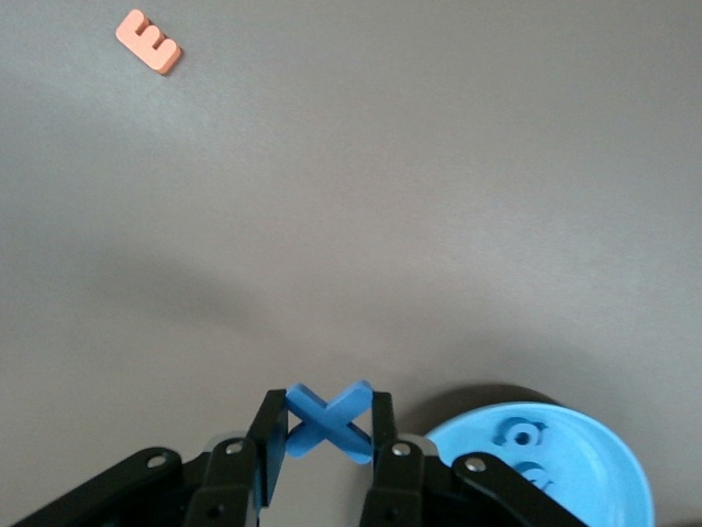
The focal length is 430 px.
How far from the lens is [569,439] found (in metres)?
0.29

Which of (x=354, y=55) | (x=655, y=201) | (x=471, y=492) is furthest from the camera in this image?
(x=655, y=201)

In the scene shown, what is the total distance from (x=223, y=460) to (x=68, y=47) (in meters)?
0.26

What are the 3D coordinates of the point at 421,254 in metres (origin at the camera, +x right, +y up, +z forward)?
(0.046, 0.006, 0.278)

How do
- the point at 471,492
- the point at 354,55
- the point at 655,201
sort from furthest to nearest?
the point at 655,201 > the point at 354,55 > the point at 471,492

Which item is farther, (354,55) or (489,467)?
(354,55)

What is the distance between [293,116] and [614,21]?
0.21 meters

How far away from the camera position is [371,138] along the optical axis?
26.6cm

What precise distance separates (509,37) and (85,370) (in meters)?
0.34

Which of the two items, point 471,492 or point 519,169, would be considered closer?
point 471,492

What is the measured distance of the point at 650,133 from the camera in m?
0.28

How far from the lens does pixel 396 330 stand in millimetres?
284

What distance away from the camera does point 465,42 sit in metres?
0.26

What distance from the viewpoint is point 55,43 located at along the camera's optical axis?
248 millimetres

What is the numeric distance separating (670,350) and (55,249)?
16.49 inches

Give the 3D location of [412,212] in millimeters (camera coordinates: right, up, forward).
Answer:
(40, 32, 274)

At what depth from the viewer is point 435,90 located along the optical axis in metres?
0.27

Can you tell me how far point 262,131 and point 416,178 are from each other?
101mm

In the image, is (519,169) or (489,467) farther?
(519,169)

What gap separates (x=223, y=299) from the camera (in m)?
0.27

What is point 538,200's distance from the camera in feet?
0.91

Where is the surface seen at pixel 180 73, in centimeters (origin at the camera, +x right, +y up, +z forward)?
(-10.2, 11.3, 25.4)

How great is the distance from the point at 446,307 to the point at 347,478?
0.14 meters
